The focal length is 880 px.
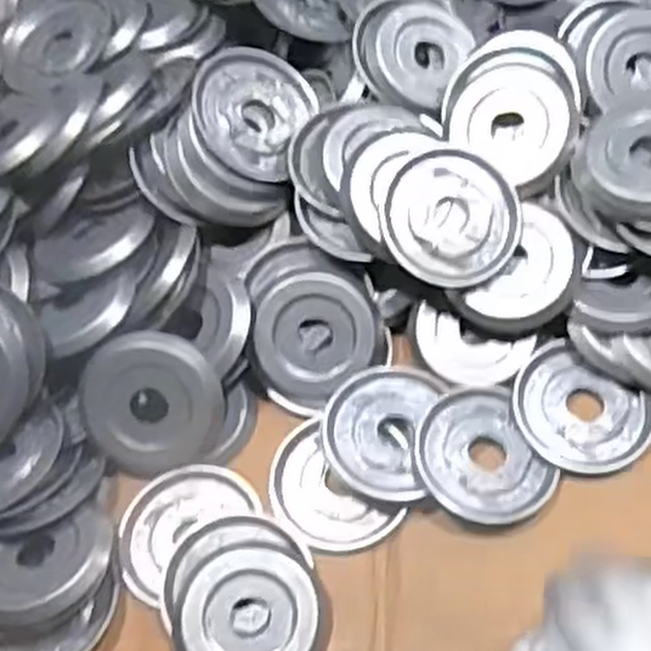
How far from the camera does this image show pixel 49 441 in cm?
54.3

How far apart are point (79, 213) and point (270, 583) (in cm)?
28.0

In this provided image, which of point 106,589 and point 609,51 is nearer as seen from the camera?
point 106,589

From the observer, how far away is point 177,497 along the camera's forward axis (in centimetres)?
53.5

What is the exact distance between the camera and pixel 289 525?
51.6 centimetres

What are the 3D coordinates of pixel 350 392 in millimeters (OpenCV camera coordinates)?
(16, 42, 539)

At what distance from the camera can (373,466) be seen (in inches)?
20.52

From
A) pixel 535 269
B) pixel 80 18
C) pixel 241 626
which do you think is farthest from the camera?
pixel 80 18

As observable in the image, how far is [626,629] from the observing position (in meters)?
0.364

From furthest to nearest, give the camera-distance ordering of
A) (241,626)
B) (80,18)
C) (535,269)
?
1. (80,18)
2. (535,269)
3. (241,626)

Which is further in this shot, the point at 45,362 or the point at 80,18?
the point at 80,18

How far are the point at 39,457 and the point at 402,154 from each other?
28.8cm

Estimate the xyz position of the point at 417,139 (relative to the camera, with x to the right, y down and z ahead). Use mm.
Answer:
(58, -116, 561)

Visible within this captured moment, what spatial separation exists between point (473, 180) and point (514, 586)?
247 millimetres

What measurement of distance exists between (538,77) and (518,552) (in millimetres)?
298

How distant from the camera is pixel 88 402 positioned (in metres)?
0.541

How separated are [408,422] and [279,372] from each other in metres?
0.087

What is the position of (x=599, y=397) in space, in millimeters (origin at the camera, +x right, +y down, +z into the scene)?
(168, 44, 525)

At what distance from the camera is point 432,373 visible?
1.778 feet

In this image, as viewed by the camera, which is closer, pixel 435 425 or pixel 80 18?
pixel 435 425

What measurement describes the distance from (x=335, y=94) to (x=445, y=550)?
320 mm

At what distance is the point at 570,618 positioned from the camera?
375 millimetres

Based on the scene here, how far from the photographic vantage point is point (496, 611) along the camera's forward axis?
0.475 meters
